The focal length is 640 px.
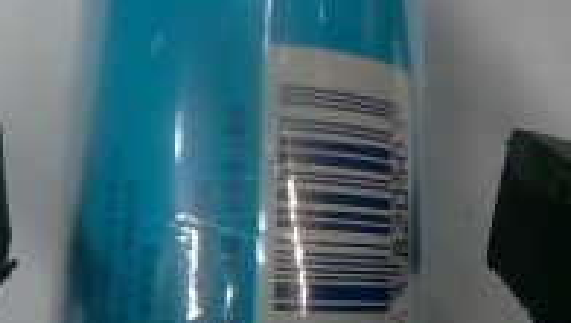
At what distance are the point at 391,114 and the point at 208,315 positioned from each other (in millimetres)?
37

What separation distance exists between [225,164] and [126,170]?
0.045ft

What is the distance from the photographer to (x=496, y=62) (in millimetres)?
154

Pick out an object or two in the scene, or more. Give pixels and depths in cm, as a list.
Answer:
- tube (246, 146): 8.2 cm

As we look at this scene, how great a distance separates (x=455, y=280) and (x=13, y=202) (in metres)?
0.098

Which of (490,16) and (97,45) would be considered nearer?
(97,45)

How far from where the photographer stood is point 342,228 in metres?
0.083

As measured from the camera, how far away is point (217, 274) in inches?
3.11

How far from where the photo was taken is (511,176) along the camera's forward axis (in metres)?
0.097

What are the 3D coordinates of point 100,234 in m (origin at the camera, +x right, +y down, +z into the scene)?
(-0.025, 0.010, 0.083)

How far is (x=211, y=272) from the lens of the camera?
79 mm

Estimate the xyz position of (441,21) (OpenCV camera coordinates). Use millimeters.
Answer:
(35, -33, 153)

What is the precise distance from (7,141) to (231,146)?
77 millimetres

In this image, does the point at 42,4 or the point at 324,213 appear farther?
the point at 42,4

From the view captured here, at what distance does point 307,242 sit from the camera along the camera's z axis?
8.2 cm

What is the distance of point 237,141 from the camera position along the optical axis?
0.268ft

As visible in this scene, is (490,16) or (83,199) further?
(490,16)

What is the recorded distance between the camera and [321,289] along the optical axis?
0.082m
